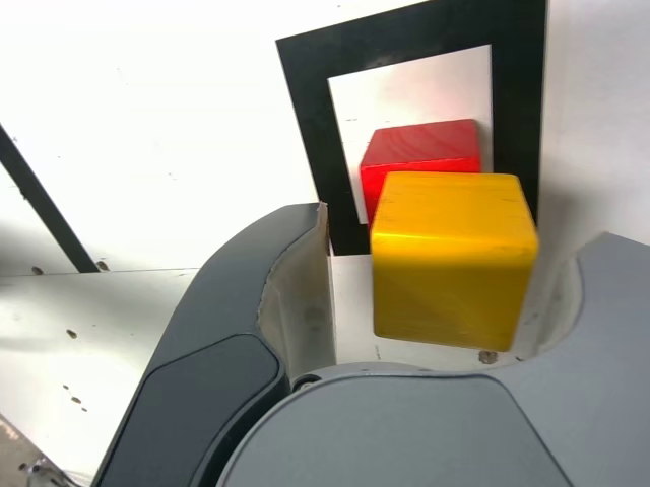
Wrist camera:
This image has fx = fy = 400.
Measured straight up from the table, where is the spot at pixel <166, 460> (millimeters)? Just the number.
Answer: 145
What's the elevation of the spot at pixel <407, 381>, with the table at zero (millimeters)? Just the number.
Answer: 128
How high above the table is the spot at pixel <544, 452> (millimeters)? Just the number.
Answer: 135
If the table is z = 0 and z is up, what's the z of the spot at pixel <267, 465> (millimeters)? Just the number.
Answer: 143
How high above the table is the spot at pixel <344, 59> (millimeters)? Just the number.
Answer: 0
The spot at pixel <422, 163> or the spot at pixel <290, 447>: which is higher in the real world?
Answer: spot at pixel <290, 447>
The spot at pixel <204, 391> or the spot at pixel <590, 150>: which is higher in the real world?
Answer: spot at pixel <204, 391>
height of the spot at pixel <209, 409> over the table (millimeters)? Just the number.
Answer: 136
